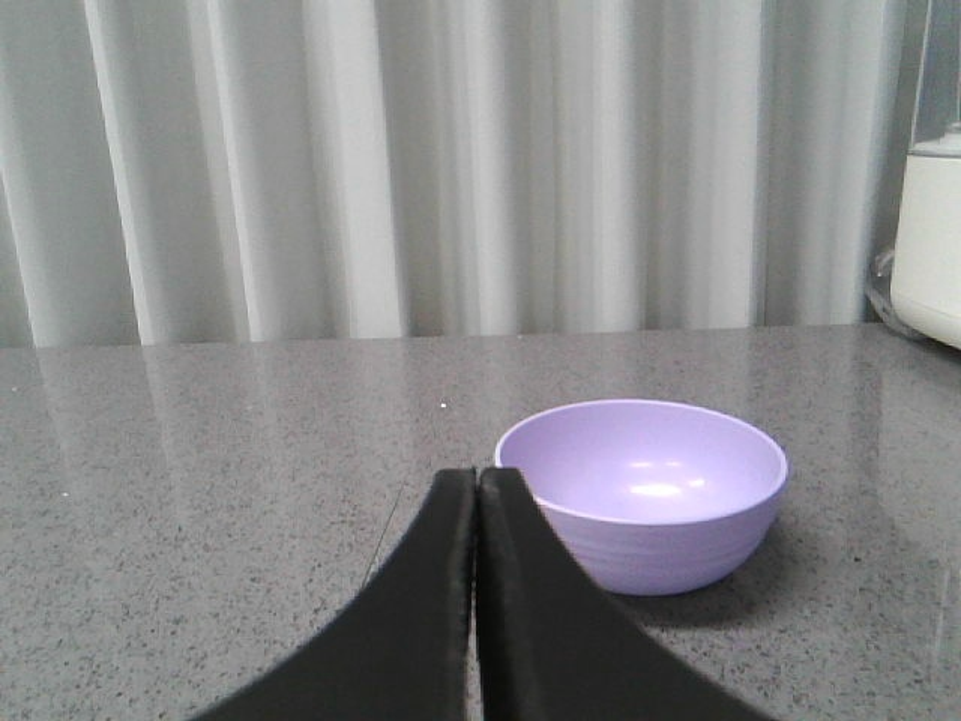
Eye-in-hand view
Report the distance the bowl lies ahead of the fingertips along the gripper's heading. 9.3 inches.
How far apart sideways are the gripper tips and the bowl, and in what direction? Right 3.5 inches.
